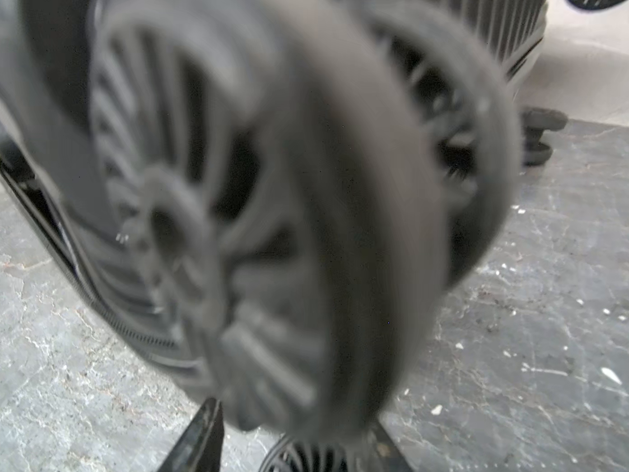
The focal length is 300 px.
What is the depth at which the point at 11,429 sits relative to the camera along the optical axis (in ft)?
0.62

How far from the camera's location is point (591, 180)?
319 millimetres

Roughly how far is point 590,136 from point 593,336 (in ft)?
0.92

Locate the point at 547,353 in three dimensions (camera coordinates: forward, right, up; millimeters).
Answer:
(201, 144, -68)

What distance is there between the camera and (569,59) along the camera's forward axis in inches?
15.85

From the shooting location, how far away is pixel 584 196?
11.95 inches

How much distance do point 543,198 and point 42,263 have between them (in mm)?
523

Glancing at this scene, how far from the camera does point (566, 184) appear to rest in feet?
1.04

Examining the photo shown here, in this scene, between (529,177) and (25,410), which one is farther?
(529,177)

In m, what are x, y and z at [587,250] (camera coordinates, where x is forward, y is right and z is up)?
(0.257, 0.213, -0.011)

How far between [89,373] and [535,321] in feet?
1.05

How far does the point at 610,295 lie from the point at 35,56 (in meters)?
0.32

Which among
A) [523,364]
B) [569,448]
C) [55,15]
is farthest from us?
[523,364]

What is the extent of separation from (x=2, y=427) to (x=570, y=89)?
648mm

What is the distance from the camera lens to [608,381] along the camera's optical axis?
0.19 metres

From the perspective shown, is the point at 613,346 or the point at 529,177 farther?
the point at 529,177

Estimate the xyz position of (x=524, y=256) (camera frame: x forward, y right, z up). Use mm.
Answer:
(259, 166, -15)

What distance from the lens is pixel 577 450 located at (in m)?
0.17

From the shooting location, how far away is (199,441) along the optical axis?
0.07m

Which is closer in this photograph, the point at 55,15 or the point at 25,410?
the point at 55,15

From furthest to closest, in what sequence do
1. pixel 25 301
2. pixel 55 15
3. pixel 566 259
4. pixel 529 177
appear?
pixel 529 177 > pixel 25 301 > pixel 566 259 > pixel 55 15

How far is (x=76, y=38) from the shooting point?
0.194 feet

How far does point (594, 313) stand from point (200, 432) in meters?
0.26
